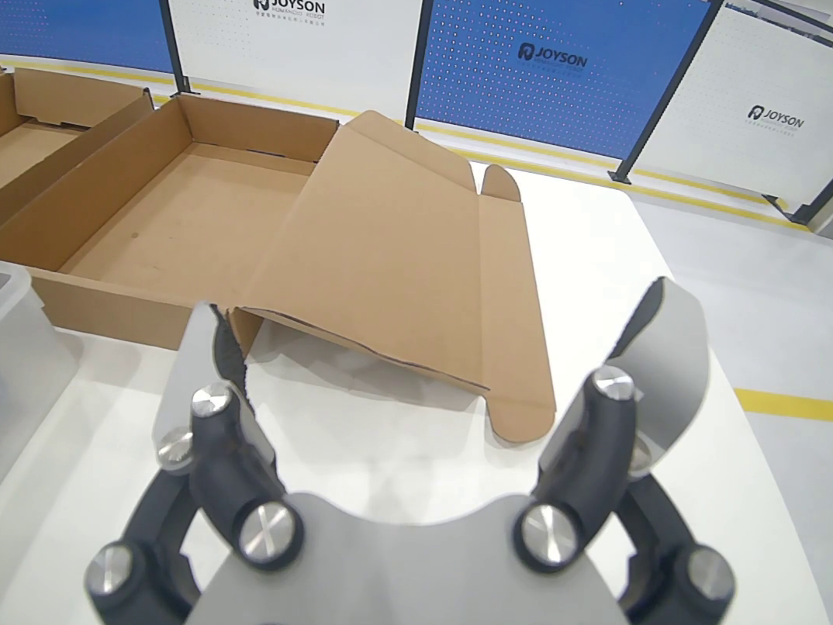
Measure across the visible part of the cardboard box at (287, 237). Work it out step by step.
True size ≈ 48.1 cm
Endpoints: (60, 179), (537, 301)
Size in pixels = √((537 − 60)² + (301 − 179)²) = 492 px
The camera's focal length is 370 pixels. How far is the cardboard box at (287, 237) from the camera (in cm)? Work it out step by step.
Distance = focal length × true size / size in pixels = 370 × 48.1 / 492 = 36.2 cm
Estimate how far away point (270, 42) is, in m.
2.151
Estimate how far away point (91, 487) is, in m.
0.224
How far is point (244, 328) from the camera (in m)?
0.281
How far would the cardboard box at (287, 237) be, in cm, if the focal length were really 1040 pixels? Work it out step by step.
Distance = focal length × true size / size in pixels = 1040 × 48.1 / 492 = 101.7 cm
